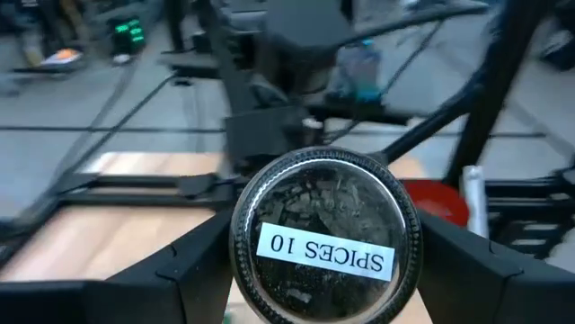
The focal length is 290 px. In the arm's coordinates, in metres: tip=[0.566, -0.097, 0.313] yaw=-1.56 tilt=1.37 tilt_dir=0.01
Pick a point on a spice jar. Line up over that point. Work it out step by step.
Spice jar: pixel (323, 238)
Going straight down, the gripper lands at: (316, 215)
Gap right in the picture ~ -0.001 m
Gap up in the picture ~ -0.024 m
Picture right, in the arm's axes = (cos(yaw), sin(yaw)) = (cos(-1.56), sin(-1.56)) = (0.011, -1.000)
Picture up, in the arm's axes = (-sin(yaw), cos(yaw)) = (1.000, 0.011)
Move = gap right * picture right + gap up * picture up = -0.001 * (0.011, -1.000) + (-0.024) * (1.000, 0.011) = (-0.024, 0.001) m
Target = tip + move = (0.566, -0.097) + (-0.024, 0.001) = (0.542, -0.096) m
Distance to move = sqrt((-0.024)**2 + 0.001**2) = 0.024 m
Lined up to begin with (within 0.02 m)? 0.024 >= 0.02, so no
